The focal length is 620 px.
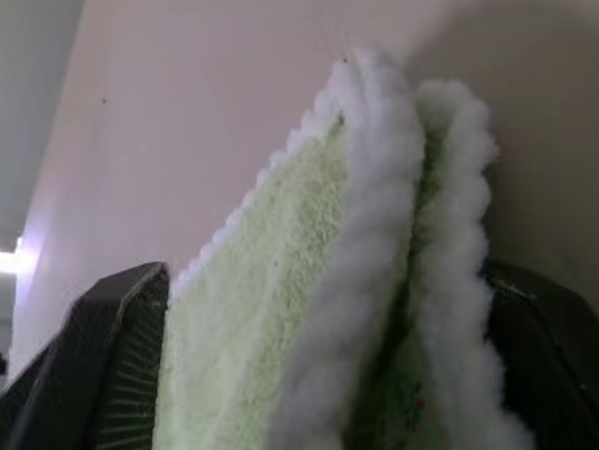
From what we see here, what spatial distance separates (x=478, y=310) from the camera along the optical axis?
7.5cm

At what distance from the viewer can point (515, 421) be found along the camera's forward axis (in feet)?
0.230

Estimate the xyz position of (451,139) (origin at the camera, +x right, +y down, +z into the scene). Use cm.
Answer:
(2.2, -1.2, 9.1)

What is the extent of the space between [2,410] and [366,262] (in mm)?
46

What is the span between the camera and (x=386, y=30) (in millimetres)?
127

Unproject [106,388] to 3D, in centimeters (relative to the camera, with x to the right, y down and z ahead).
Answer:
(-2.1, 1.7, 6.4)

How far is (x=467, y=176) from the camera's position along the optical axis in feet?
0.281

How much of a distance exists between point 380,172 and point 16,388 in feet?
0.177

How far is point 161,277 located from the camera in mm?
89

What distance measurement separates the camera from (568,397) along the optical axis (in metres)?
0.065

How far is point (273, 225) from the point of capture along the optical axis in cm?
13.9

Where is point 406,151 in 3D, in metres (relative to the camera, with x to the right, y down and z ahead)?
(0.015, -0.010, 0.089)

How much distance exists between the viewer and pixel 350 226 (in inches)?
3.23

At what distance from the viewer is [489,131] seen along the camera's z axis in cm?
9.5
